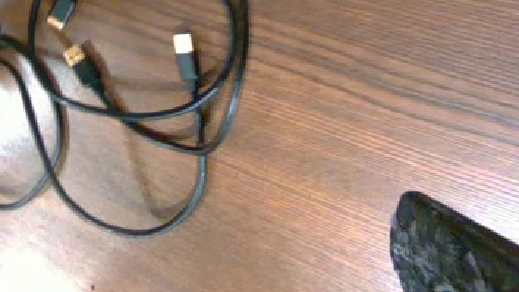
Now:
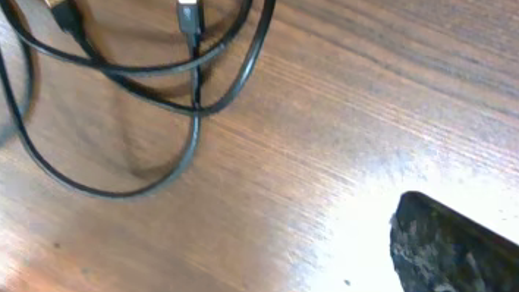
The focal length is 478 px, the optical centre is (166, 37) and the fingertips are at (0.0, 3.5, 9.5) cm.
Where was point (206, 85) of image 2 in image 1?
[207, 126]
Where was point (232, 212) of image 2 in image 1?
[244, 246]
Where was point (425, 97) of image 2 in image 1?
[405, 125]
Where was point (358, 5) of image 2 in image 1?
[330, 43]
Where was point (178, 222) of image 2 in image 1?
[196, 259]
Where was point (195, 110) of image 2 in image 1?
[199, 149]
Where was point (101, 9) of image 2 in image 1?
[116, 65]
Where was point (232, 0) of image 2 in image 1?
[221, 48]
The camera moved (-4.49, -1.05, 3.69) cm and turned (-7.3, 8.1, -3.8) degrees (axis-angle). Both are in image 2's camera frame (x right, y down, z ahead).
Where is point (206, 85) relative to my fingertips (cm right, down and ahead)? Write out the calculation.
Match in image 1: (207, 126)
Lens distortion: small
Without the rotation = (207, 126) rotated by (7.3, -8.1, 3.8) degrees = (135, 64)
Disparity in x = 135 - 206 = -71 px
Pixels from centre = 135 - 166 = -31 px
Depth = (focal length * move right - pixels from centre * move ahead) / disparity = (478 * (-4.49) - (-31) * 3.69) / (-71) = (-2146.22 - (-114.39)) / (-71) = -2031.83 / (-71) = 28.6 cm
Right of the camera = (x - centre x) * depth / focal length = (206 - 166) * 28.6 / 478 = 2.4 cm
Down from the camera = (y - centre y) * depth / focal length = (85 - 37) * 28.6 / 478 = 2.9 cm
Offset = (right, down, depth) - fingertips = (2.4, 2.9, 28.6) - (0.0, 3.5, 9.5) = (2.4, -0.6, 19.1) cm
Between the fingers? no
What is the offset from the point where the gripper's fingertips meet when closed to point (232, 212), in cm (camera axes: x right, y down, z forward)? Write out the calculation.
Match in image 1: (244, 246)
Lens distortion: small
Without the rotation = (244, 246) rotated by (7.3, -8.1, 3.8) degrees = (163, 177)
Disparity in x = 163 - 232 = -69 px
Pixels from centre = 163 - 166 = -3 px
Depth = (focal length * move right - pixels from centre * move ahead) / disparity = (478 * (-4.49) - (-3) * 3.69) / (-69) = (-2146.22 - (-11.07)) / (-69) = -2135.15 / (-69) = 30.9 cm
Right of the camera = (x - centre x) * depth / focal length = (232 - 166) * 30.9 / 478 = 4.3 cm
Down from the camera = (y - centre y) * depth / focal length = (212 - 37) * 30.9 / 478 = 11.3 cm
Offset = (right, down, depth) - fingertips = (4.3, 11.3, 30.9) - (0.0, 3.5, 9.5) = (4.3, 7.8, 21.4) cm
Between the fingers? no
